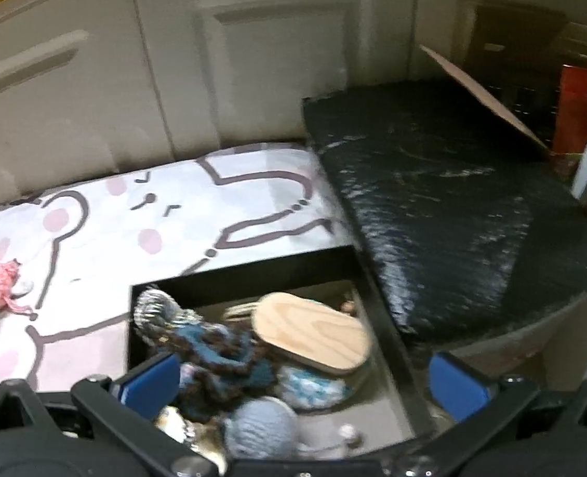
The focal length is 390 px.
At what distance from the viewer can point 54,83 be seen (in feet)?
1.357

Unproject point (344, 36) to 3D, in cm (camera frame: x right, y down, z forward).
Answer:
(6.5, -26.8, 46.0)

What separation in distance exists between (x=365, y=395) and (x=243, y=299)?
0.459 ft

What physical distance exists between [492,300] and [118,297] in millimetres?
333

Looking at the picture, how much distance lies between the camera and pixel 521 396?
70 millimetres

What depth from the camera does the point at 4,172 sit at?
462mm

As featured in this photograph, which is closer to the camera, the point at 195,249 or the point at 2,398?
the point at 2,398

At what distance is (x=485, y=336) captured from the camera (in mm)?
242

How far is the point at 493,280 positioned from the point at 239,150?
39.5cm

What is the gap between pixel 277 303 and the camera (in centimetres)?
30.5

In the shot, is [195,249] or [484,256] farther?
[195,249]

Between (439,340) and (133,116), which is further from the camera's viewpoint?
(133,116)

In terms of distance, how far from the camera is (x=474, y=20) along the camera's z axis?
458mm

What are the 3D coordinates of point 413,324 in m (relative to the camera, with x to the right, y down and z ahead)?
(0.083, 0.059, 0.253)

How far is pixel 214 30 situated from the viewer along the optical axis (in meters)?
0.424

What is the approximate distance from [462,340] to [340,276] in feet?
0.428

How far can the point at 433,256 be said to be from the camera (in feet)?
0.941

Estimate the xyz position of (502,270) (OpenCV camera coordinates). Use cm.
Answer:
(16.4, 2.4, 27.4)

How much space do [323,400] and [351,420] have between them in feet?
0.089

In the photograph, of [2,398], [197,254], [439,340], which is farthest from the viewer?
[197,254]

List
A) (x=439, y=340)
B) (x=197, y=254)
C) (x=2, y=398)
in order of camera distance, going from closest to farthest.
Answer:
(x=2, y=398) → (x=439, y=340) → (x=197, y=254)

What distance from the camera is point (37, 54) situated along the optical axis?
375 millimetres

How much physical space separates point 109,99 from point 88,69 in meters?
0.055
